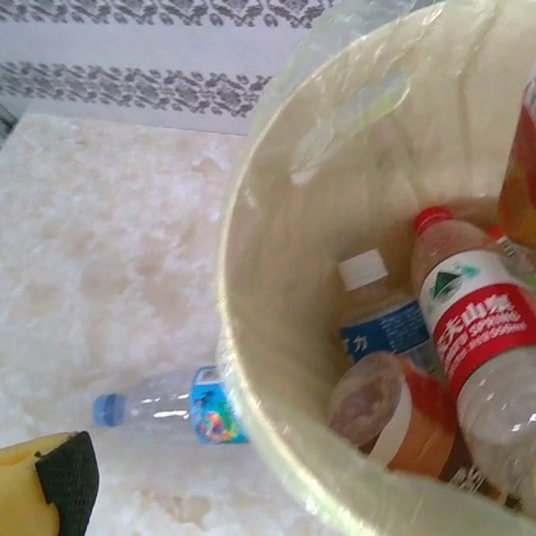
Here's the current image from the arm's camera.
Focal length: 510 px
> From the tips of the fingers, how far is it to the blue-labelled bottle seen at (165, 406)?
Approximately 43.4 cm
